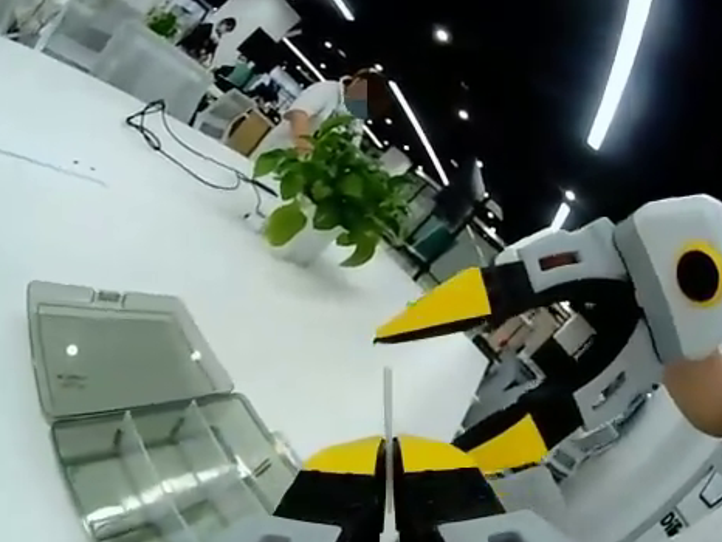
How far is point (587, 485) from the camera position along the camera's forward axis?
1.48m

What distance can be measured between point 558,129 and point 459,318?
3.97 metres

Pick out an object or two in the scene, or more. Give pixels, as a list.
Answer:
- thin clear plastic divider (388, 409)

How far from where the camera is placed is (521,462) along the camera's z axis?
10.0 cm

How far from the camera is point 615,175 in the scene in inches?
105.86

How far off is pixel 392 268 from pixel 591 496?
201.0cm

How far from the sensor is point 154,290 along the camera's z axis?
308 mm

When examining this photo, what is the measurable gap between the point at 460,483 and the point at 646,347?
0.401 ft

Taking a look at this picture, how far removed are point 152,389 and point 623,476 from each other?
7.939 feet

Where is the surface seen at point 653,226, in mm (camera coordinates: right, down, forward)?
(125, -22, 98)

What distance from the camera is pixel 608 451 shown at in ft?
5.37

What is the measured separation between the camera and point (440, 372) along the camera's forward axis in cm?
83.7

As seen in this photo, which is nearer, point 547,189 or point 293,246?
point 293,246

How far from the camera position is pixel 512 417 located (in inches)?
4.28

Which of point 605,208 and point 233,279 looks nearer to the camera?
point 233,279

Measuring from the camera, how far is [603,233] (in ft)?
0.43

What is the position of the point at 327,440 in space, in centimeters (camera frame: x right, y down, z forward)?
(-4.0, 18.6, 32.5)

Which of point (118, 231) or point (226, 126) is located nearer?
point (118, 231)
